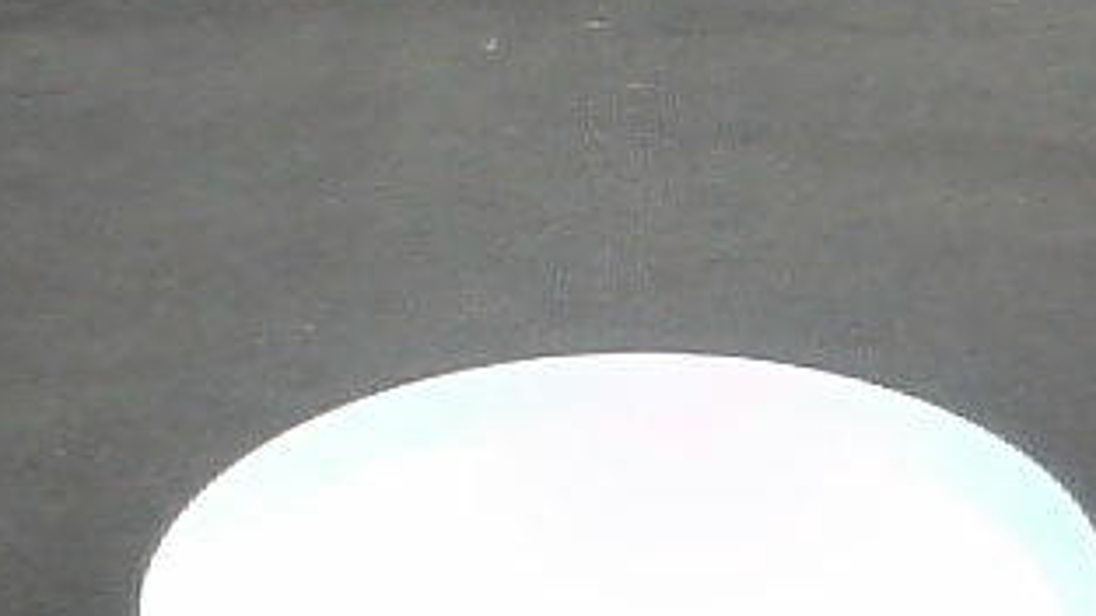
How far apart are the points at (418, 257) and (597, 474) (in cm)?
17.3
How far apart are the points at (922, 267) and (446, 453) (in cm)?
19.7
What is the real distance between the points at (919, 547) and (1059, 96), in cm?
39.2
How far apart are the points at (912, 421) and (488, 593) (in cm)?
10.6
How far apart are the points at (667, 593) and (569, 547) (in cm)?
2.9
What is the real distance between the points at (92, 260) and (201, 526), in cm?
24.2
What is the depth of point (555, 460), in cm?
41.3
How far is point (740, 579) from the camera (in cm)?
35.8
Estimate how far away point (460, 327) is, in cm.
50.0
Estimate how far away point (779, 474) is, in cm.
40.6
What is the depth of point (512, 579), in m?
0.361
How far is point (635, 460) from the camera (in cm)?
41.5
